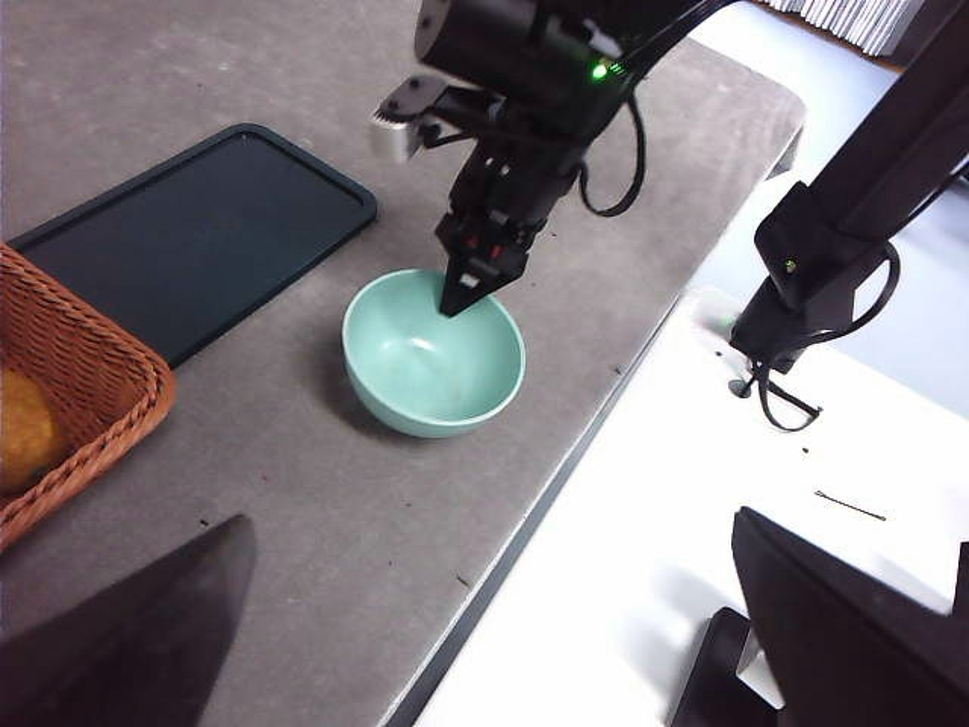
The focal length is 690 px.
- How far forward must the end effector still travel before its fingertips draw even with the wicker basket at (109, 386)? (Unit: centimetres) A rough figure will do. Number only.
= 28
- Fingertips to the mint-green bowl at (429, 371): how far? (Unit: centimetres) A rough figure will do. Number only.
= 39
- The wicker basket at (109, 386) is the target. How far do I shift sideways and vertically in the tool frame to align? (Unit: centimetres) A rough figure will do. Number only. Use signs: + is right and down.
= -23, 9
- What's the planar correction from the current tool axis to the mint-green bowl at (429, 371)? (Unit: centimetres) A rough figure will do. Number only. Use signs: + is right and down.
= -5, 11
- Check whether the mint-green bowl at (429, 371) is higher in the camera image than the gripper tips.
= yes
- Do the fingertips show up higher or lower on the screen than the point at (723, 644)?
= higher
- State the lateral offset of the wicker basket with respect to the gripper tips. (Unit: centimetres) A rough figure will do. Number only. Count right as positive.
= -23
